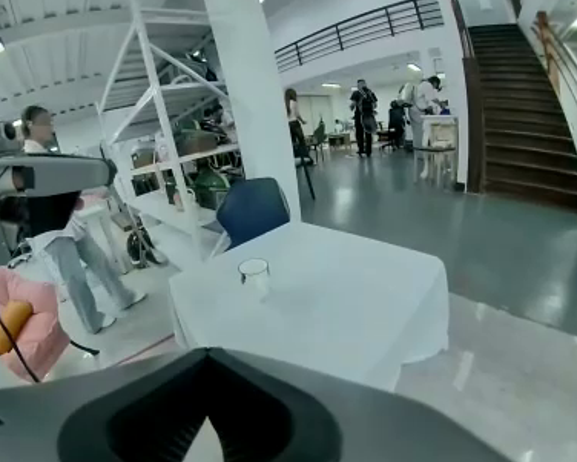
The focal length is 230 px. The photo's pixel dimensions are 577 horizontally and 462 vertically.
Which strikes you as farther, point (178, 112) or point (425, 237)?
point (178, 112)

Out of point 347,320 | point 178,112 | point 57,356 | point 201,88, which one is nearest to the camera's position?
point 347,320

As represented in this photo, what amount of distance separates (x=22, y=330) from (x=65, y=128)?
547.1 centimetres

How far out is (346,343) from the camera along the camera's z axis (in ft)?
1.505

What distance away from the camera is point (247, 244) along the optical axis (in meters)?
0.929

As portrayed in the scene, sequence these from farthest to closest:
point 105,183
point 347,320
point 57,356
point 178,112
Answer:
point 178,112 → point 57,356 → point 347,320 → point 105,183

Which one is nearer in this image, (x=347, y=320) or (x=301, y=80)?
(x=347, y=320)

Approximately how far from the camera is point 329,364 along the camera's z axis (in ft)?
1.359

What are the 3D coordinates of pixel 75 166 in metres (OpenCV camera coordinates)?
(-0.183, -0.062, 0.146)

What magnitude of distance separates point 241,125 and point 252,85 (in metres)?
0.248

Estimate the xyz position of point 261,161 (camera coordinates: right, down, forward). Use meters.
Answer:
(-0.152, -0.425, 1.408)

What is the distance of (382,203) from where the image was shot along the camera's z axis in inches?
96.27

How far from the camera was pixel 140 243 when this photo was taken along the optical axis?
213.2 cm

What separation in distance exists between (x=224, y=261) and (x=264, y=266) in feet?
0.951

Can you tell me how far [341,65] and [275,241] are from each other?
7.392 m

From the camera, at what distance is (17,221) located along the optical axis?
134 mm

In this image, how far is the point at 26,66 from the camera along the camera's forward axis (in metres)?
1.479

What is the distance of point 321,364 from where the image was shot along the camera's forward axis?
16.31 inches

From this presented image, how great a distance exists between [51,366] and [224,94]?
1.925 m

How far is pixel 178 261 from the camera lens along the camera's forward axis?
6.124ft

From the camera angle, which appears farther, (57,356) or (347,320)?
(57,356)

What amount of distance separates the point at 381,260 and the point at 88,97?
6.016 metres

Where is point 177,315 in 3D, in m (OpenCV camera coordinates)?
(-0.387, 0.310, 0.736)
